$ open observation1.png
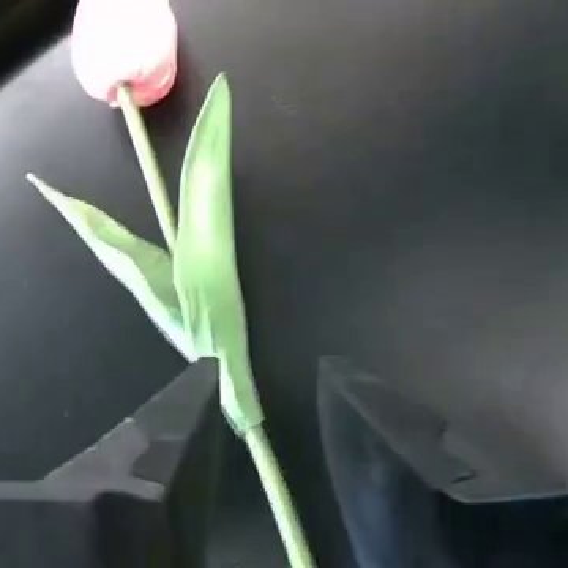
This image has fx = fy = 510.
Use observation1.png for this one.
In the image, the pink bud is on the left.
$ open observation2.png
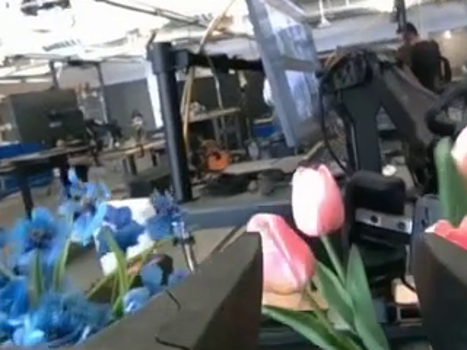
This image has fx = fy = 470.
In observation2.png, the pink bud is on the right.
